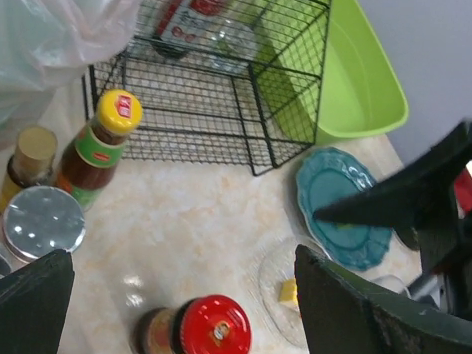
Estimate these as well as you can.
Q: If the arm must approach the small bottle at (30,162) from the side without crossing over the red-lidded jar at (204,337) in the image, should it come from the left or right?
A: Left
Q: If the hand sits mid-frame, which side of it, right or left, has less room to spare because of the small bottle at (30,162)?
A: Left
